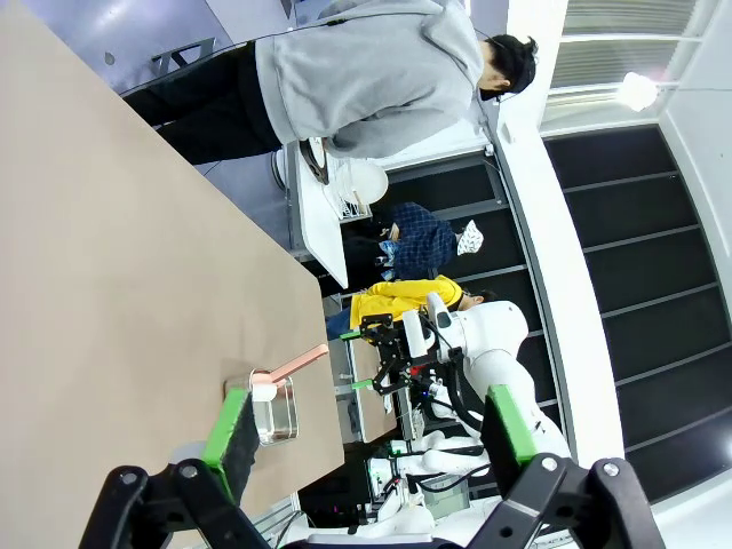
**Estimate how far the surface at (x=612, y=269) lies from the table @ (x=116, y=287) in the physical scene. (in millimeters) Leave out the unit.**
5103

**What is the depth value of the pan @ (x=280, y=413) in millimeters? Leave out the unit.**
763

**Need depth of the table @ (x=116, y=287) from the camera. (in millimeters) Leave out the unit.**
430

**Work out how far the surface at (x=419, y=323) is from the camera's viewpoint. (in millimeters) Leave out the unit.**
664

**I'm trying to tell which is farther from the camera, the surface at (x=41, y=255) or the surface at (x=612, y=269).**
surface at (x=612, y=269)

**What's the camera's distance to the surface at (x=612, y=387) in millimeters? Leave out the unit.**
3954

**Work out how far the surface at (x=149, y=133) is from the camera's viewpoint. (in millimeters) Leave out the unit.**
543

